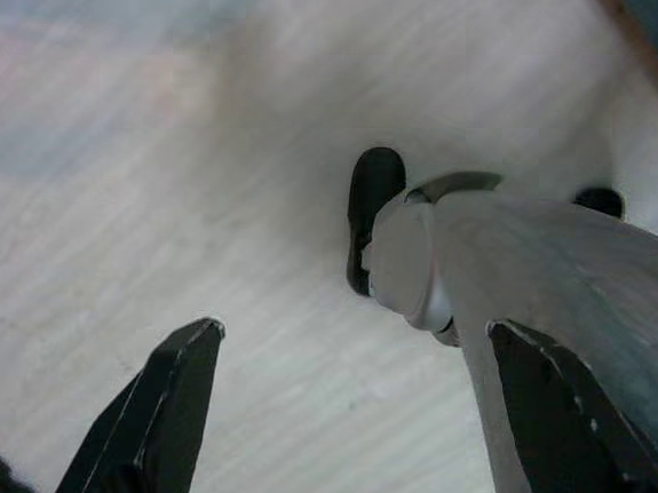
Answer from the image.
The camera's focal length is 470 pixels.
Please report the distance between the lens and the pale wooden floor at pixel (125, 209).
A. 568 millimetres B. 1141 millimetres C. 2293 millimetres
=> A.
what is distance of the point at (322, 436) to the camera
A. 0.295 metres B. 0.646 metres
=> B.
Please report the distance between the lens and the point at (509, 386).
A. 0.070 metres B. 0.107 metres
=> B.
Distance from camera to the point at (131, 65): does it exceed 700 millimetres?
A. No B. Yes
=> A.
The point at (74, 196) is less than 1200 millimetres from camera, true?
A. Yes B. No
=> A.
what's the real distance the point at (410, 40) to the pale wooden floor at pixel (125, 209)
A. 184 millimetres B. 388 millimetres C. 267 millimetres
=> B.
